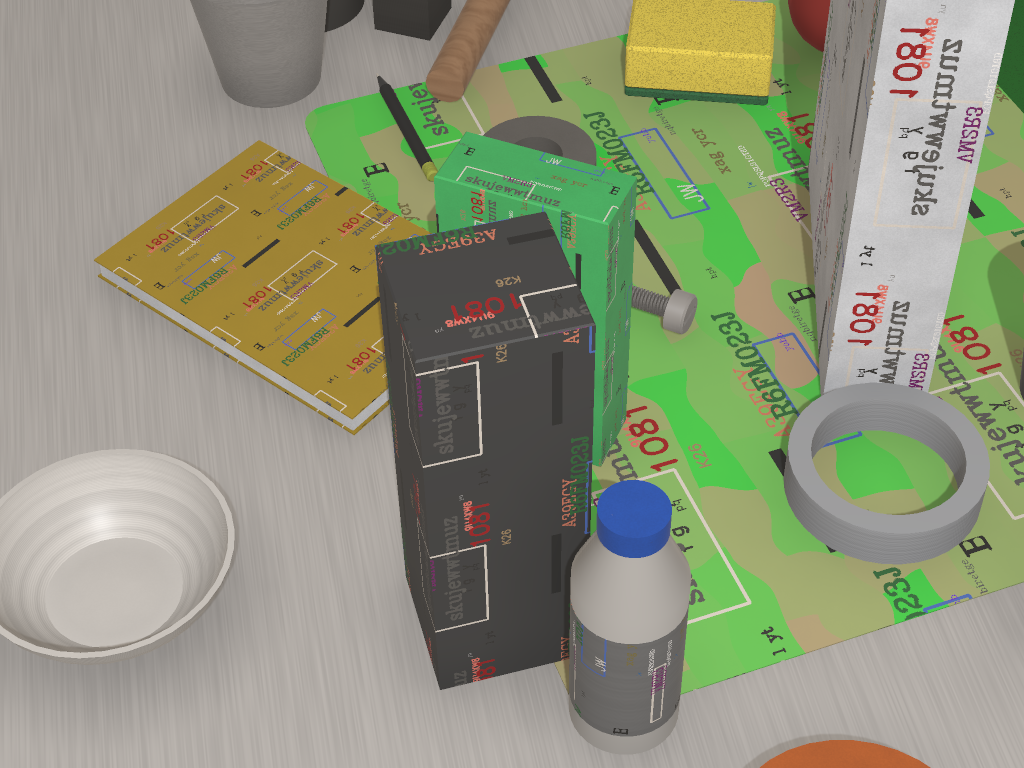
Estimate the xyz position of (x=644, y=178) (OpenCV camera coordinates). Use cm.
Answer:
(7.9, -12.2, 108.9)

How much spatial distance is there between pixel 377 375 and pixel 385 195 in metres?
0.160

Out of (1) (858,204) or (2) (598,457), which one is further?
(2) (598,457)

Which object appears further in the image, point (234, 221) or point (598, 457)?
point (234, 221)

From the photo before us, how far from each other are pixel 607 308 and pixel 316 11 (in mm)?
351

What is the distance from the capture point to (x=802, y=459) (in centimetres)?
90.6

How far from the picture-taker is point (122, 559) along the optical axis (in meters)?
0.896

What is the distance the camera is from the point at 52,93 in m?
1.155

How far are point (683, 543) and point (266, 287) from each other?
278 mm

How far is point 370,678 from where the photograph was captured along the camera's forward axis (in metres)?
0.851

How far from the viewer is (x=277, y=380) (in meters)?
0.975

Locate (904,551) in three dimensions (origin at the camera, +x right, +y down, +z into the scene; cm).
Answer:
(18.9, 8.1, 88.3)

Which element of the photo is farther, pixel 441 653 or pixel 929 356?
pixel 929 356

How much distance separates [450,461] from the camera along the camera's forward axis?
731 mm

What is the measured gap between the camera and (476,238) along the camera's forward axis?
2.398ft

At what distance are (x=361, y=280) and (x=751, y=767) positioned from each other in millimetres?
356

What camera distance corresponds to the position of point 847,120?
35.44 inches
